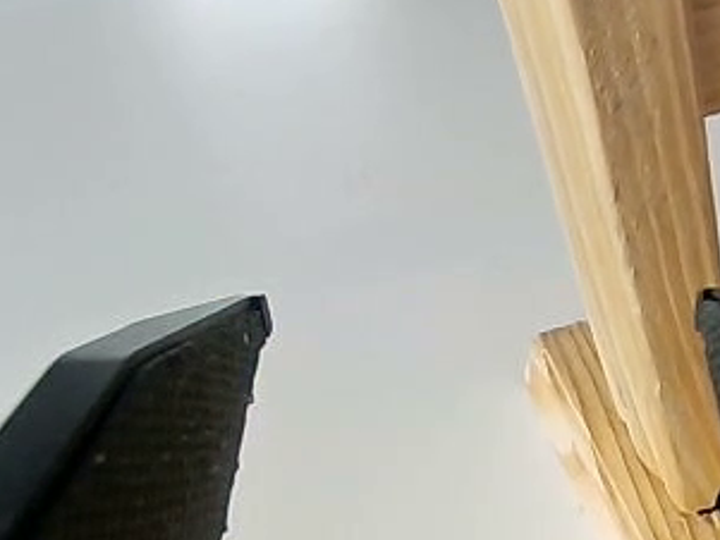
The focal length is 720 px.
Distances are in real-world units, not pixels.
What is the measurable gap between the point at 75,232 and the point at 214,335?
0.261 m

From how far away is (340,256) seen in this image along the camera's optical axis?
0.288m

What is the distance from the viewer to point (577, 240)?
0.133 meters

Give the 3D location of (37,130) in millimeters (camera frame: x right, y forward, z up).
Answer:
(-163, 399, 72)

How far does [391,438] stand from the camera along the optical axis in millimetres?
220

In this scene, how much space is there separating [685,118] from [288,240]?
210 mm

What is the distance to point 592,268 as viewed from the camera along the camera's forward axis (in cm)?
13.4

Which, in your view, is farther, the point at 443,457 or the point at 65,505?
the point at 443,457

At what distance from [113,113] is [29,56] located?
0.107 metres

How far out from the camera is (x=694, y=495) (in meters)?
0.157

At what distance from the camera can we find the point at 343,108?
1.213 ft

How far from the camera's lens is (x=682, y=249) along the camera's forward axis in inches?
4.72

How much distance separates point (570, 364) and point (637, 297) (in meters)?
0.076

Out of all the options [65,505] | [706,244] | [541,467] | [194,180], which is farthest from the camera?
[194,180]

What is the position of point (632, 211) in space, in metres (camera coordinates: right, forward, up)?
(0.045, 0.115, 0.010)

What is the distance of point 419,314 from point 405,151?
0.103m

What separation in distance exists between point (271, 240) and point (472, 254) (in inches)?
3.29

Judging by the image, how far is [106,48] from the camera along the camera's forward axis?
18.16 inches

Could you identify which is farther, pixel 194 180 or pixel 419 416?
pixel 194 180

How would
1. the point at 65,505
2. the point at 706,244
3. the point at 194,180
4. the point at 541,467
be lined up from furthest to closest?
the point at 194,180 > the point at 541,467 > the point at 706,244 > the point at 65,505

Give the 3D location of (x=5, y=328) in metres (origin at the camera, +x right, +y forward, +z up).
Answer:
(-0.129, 0.290, -0.022)

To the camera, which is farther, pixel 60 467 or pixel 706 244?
pixel 706 244

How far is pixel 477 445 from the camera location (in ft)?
0.699
